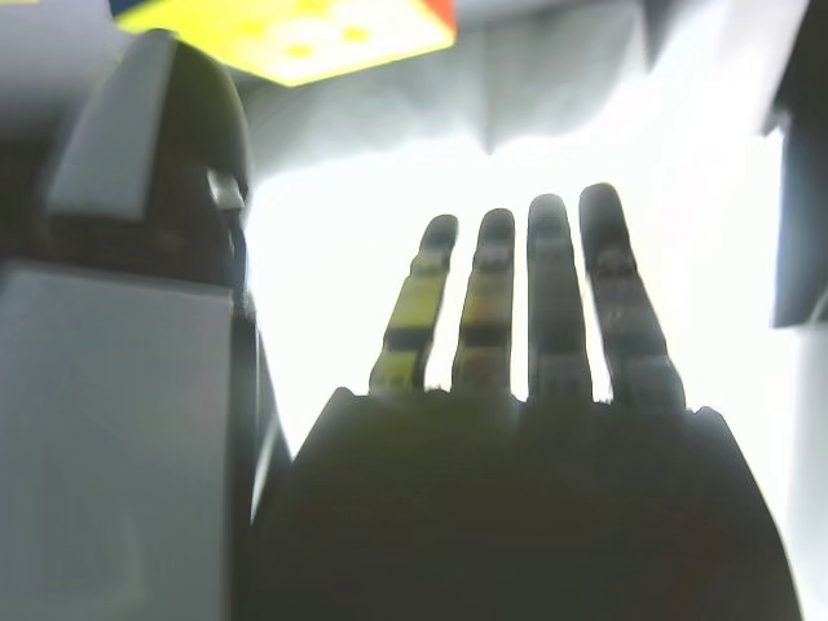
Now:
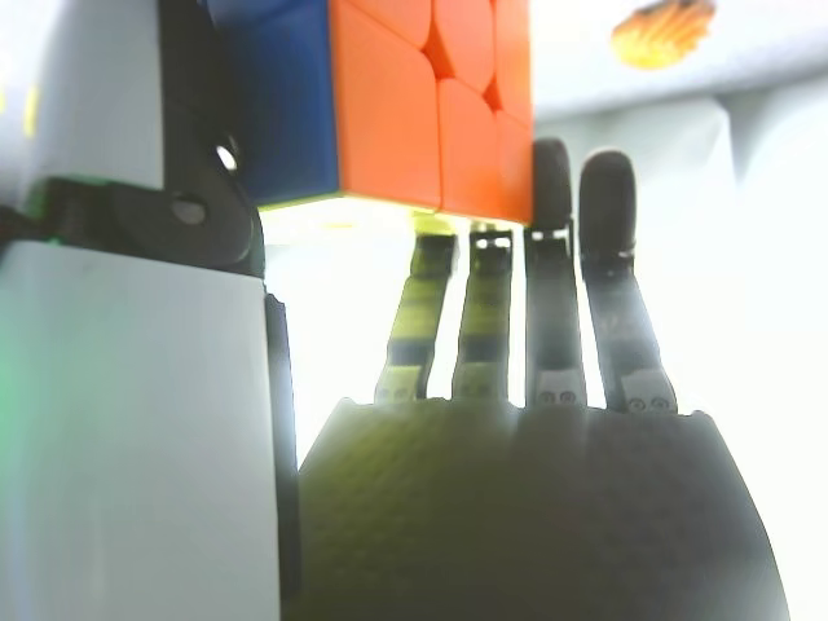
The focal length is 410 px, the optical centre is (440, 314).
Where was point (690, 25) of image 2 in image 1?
out of view
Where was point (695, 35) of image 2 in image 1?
out of view
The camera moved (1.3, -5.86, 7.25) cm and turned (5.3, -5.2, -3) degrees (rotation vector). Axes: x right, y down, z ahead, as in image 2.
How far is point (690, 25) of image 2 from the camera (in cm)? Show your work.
In image 1: out of view, so can't triangulate
Depth by eye ≈ 17.4 cm
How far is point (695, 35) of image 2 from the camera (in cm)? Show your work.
In image 1: out of view, so can't triangulate
Depth by eye ≈ 17.8 cm
